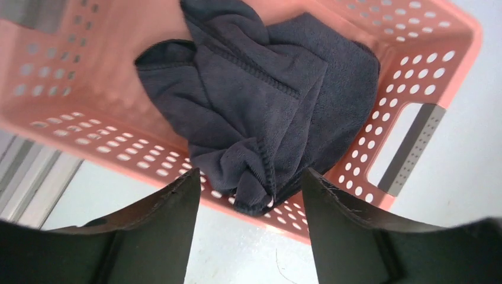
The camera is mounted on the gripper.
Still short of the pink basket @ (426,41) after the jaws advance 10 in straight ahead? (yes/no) No
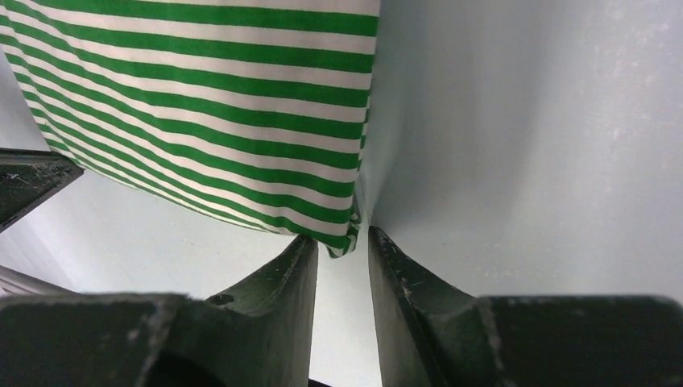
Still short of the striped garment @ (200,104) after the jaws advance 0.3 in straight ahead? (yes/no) Yes
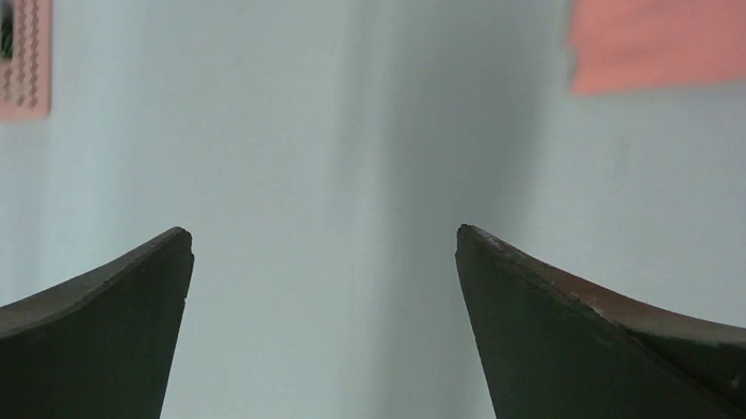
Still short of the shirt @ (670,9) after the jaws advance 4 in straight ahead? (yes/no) Yes
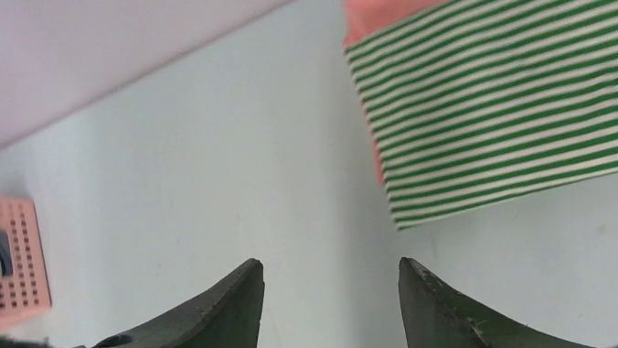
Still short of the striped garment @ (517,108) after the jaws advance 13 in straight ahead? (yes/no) No
